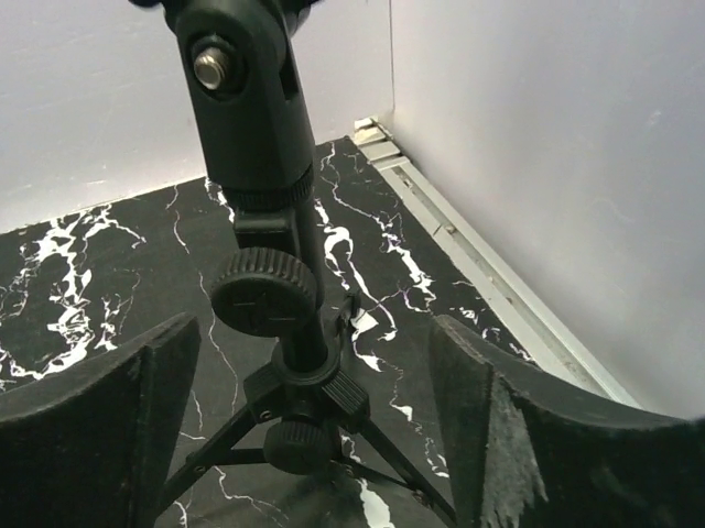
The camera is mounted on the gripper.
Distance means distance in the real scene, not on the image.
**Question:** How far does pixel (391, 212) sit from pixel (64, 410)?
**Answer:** 29.2 cm.

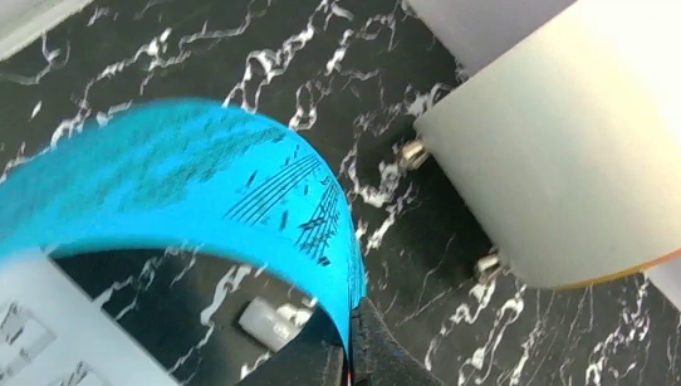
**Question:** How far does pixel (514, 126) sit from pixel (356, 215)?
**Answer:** 15.4 cm.

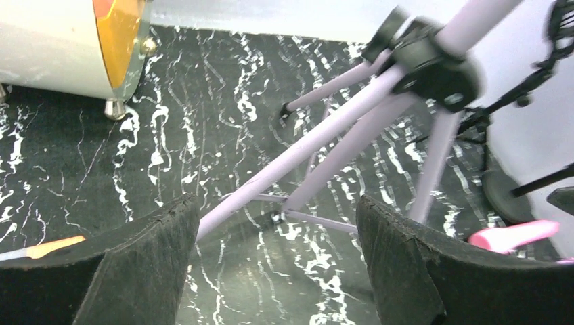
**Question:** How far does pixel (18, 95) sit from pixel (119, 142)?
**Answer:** 12.9 cm.

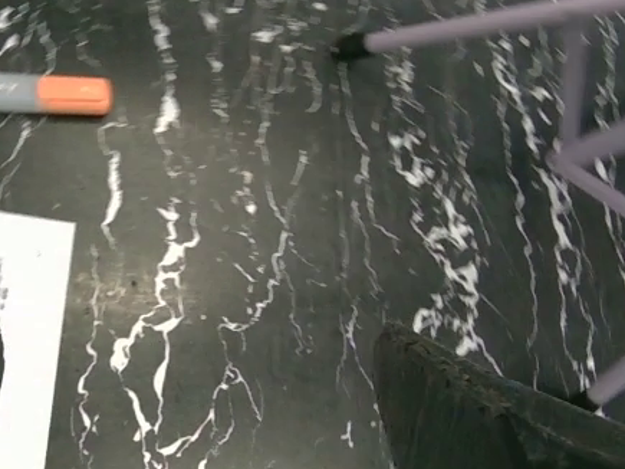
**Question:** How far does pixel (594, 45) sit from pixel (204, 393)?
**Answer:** 46.3 cm.

